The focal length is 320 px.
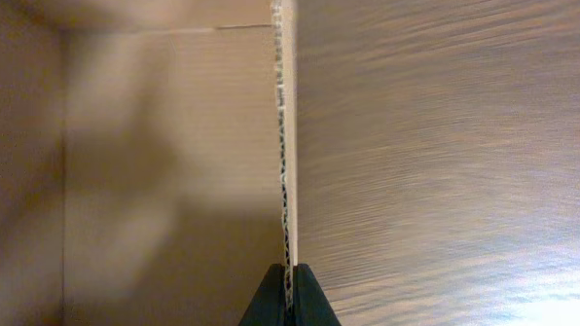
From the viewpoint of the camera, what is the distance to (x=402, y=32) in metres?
0.211

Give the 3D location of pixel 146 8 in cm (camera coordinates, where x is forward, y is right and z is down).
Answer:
(20.1, -9.1, -9.8)

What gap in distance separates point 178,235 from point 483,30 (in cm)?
24.4

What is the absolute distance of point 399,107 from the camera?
0.206 meters

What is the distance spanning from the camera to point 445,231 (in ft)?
0.640

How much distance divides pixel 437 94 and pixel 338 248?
119mm

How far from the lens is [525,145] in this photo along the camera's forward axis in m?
0.194

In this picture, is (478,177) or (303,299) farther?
(478,177)

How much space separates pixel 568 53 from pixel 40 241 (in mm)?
359

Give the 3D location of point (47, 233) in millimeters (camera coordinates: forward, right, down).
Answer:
(210, -162, 47)

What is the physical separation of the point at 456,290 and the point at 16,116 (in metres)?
0.288

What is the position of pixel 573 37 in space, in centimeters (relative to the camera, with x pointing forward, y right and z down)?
(19.6, 17.9, -7.9)

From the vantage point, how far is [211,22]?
0.706 feet

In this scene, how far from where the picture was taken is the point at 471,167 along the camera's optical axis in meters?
0.197

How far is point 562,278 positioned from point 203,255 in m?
0.223

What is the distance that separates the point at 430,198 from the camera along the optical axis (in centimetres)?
19.8

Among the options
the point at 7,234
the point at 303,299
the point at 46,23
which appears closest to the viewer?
the point at 303,299

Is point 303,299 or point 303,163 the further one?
point 303,163

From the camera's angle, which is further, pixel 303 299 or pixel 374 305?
pixel 374 305

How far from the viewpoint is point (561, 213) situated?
18.7 cm

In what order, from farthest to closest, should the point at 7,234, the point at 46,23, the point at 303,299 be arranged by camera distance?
1. the point at 46,23
2. the point at 7,234
3. the point at 303,299

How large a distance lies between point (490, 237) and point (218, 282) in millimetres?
177

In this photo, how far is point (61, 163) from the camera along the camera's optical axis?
22.1cm
